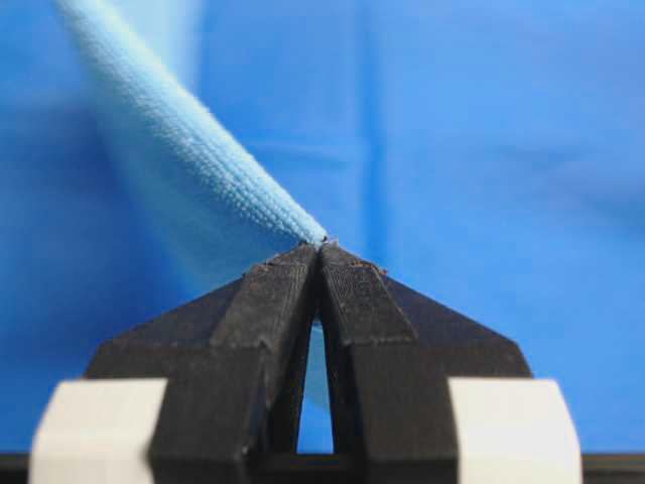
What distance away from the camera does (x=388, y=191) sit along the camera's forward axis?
15.72 inches

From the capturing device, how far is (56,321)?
346mm

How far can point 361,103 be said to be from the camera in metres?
0.428

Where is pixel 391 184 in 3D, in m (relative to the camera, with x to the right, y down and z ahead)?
(0.050, -0.034, 0.402)

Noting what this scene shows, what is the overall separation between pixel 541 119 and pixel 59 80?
322mm

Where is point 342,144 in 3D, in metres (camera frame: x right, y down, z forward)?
(0.020, -0.060, 0.410)

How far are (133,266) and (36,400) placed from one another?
0.282ft

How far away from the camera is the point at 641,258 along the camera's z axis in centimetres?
39.0

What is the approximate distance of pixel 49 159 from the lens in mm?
390

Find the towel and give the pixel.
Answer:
(191, 142)

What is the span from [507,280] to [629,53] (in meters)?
0.220

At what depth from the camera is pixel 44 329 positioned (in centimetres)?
34.4

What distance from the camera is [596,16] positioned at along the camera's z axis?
0.485 metres

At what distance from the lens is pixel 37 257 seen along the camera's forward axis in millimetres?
362

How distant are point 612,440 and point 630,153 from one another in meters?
0.193

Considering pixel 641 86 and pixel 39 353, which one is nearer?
pixel 39 353

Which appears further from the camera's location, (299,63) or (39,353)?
(299,63)
